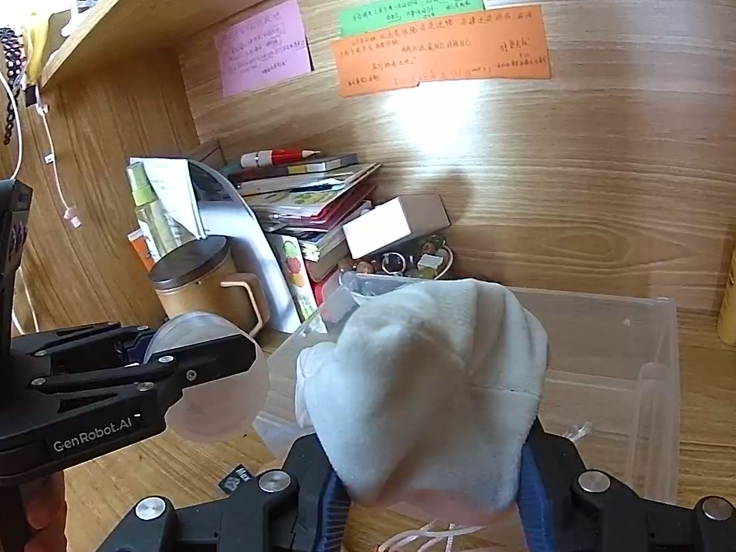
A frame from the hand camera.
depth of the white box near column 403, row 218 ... 14 inches.
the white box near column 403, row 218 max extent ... 4 inches.
